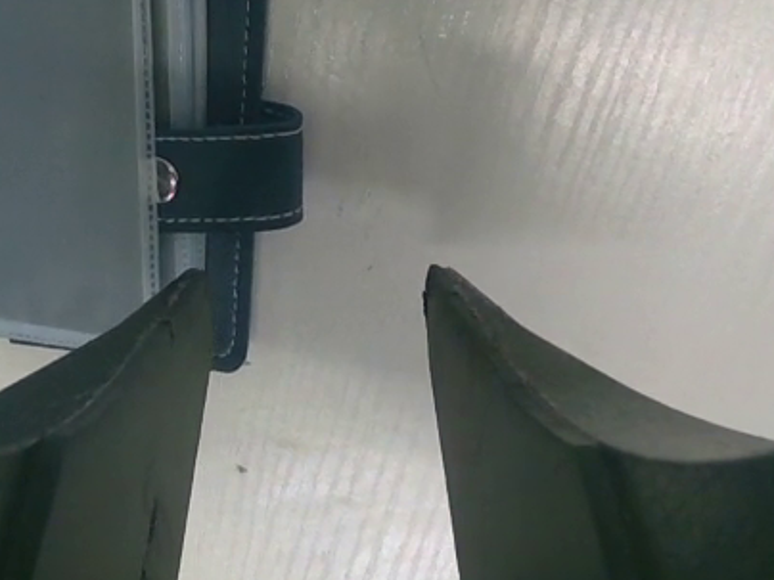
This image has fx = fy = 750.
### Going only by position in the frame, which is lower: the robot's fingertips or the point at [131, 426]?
The point at [131, 426].

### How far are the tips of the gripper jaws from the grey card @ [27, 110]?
3 inches.

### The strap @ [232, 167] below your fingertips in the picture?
No.

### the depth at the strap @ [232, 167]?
5 inches.

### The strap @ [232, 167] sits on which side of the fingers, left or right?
Left.

